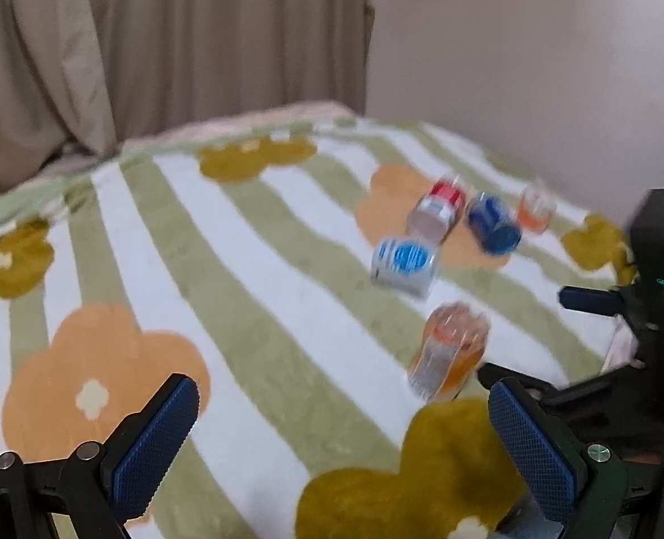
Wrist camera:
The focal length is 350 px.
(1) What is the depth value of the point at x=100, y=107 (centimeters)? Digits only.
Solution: 58.9
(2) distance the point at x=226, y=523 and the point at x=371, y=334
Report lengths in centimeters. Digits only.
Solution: 23.8
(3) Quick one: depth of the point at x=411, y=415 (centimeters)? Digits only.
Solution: 29.0
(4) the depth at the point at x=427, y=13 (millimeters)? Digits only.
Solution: 842
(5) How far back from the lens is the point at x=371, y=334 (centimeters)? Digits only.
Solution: 36.6
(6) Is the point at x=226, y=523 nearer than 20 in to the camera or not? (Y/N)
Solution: Y
